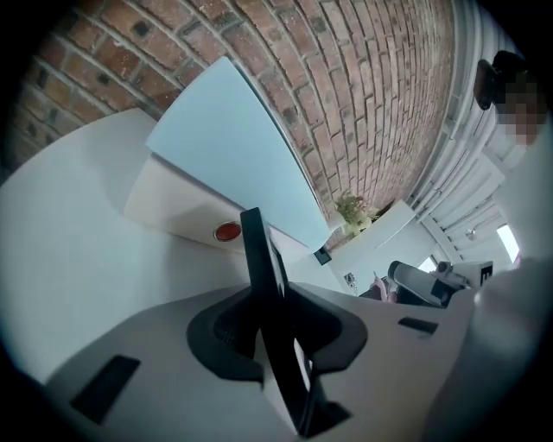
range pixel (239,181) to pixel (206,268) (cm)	9.4
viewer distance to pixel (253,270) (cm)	8.4
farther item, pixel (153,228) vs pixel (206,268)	pixel (206,268)
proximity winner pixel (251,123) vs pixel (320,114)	pixel (251,123)
